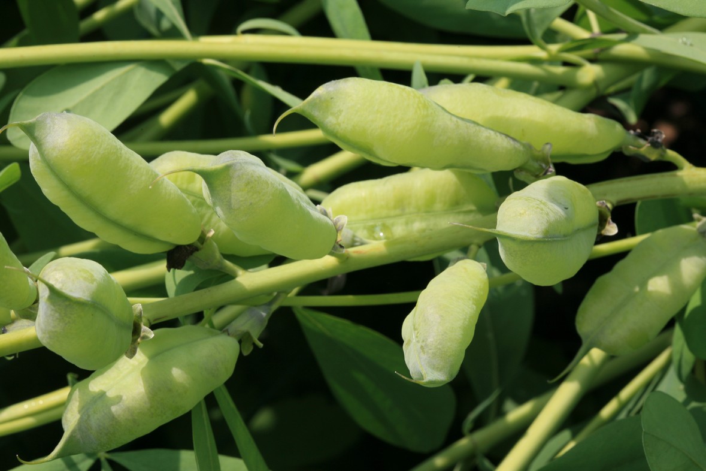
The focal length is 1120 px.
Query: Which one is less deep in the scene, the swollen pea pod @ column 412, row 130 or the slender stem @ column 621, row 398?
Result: the swollen pea pod
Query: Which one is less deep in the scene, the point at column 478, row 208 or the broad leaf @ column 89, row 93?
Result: the point at column 478, row 208
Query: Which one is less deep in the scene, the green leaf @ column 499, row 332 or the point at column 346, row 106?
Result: the point at column 346, row 106
